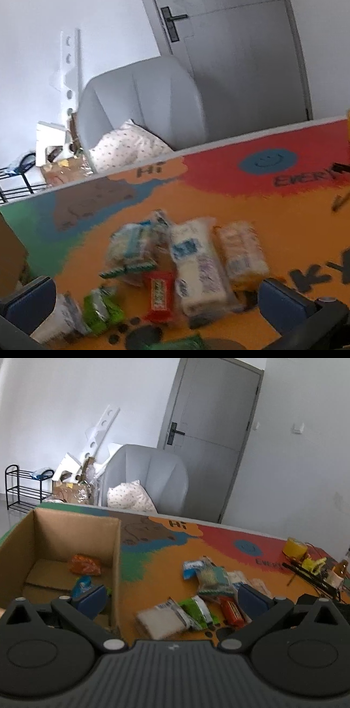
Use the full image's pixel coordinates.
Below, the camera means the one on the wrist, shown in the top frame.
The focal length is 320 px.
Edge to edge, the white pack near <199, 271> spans 4.4 cm.
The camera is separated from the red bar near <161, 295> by 28.8 cm.
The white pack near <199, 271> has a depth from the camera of 28.5 cm.
